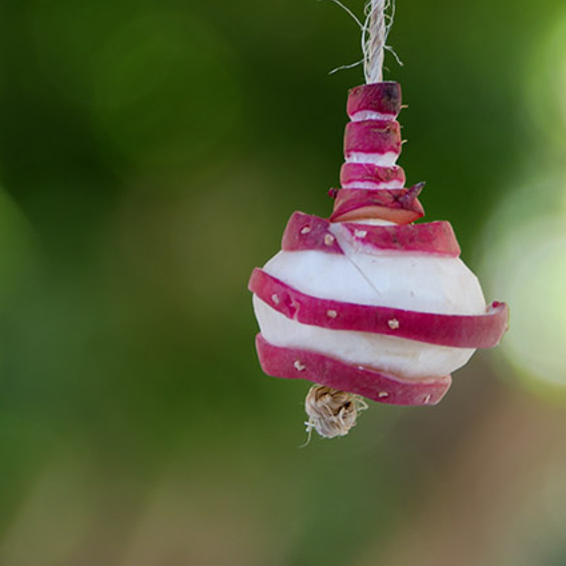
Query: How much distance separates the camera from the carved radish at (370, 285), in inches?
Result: 8.5 in
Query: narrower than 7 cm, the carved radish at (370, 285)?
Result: yes
